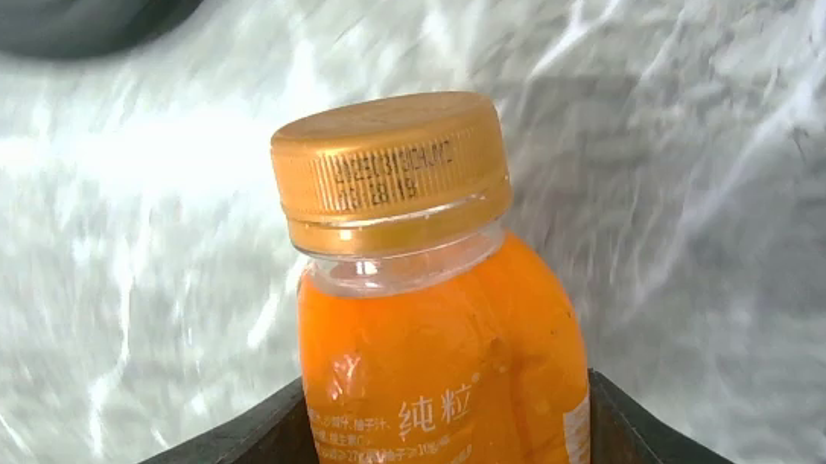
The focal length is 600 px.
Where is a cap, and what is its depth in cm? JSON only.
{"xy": [402, 174], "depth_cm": 8.9}
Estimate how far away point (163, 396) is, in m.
0.22
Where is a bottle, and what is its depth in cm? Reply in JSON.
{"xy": [443, 361], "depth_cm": 9.6}
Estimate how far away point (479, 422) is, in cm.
10.2
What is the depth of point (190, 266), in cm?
18.8
